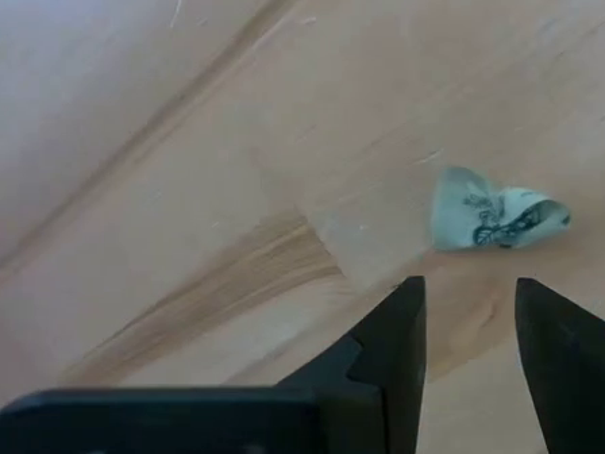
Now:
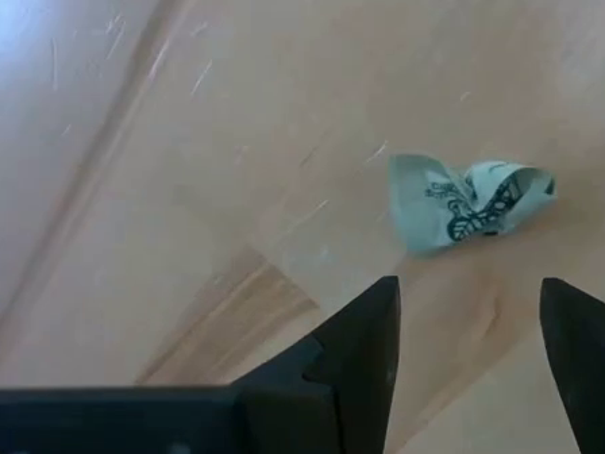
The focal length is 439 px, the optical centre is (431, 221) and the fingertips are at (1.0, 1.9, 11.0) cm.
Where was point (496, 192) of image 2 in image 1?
[521, 213]
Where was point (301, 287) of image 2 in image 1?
[332, 254]
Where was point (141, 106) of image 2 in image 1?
[238, 69]
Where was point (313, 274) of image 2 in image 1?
[347, 245]
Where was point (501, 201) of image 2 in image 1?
[523, 222]
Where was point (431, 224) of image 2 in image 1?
[460, 227]
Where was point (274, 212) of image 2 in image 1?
[327, 185]
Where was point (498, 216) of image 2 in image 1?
[517, 233]
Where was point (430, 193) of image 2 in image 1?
[467, 202]
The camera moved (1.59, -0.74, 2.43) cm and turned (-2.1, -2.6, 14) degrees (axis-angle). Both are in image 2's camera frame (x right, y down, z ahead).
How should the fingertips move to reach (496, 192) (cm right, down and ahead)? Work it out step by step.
Same point in image 1: (521, 213)
Lens distortion: small
With the camera's turn undone = (521, 213) rotated by (2.1, 2.6, -14) degrees = (535, 173)
Parallax in x = 535 - 496 = 39 px
Pixels from centre = 535 - 431 = 104 px
Depth = (focal length * move right - pixels from centre * move ahead) / parallax = (439 * 1.59 - 104 * 2.43) / 39 = (698.01 - 252.72) / 39 = 445.29 / 39 = 11.4 cm
Right of the camera = (x - centre x) * depth / focal length = (496 - 431) * 11.4 / 439 = 1.7 cm
Down from the camera = (y - centre y) * depth / focal length = (192 - 221) * 11.4 / 439 = -0.8 cm
Offset = (right, down, depth) - fingertips = (1.7, -0.8, 11.4) - (1.0, 1.9, 11.0) = (0.7, -2.7, 0.4) cm
Would closing now pinch that exact spot? no
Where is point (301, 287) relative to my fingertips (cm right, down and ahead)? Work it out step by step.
Same point in image 1: (332, 254)
Lens distortion: small
With the camera's turn undone = (332, 254) rotated by (2.1, 2.6, -14) degrees = (362, 258)
Parallax in x = 362 - 301 = 61 px
Pixels from centre = 362 - 431 = -69 px
Depth = (focal length * move right - pixels from centre * move ahead) / parallax = (439 * 1.59 - (-69) * 2.43) / 61 = (698.01 - (-167.67)) / 61 = 865.68 / 61 = 14.2 cm
Right of the camera = (x - centre x) * depth / focal length = (301 - 431) * 14.2 / 439 = -4.2 cm
Down from the camera = (y - centre y) * depth / focal length = (287 - 221) * 14.2 / 439 = 2.1 cm
Offset = (right, down, depth) - fingertips = (-4.2, 2.1, 14.2) - (1.0, 1.9, 11.0) = (-5.2, 0.2, 3.2) cm
Would closing now pinch that exact spot? no
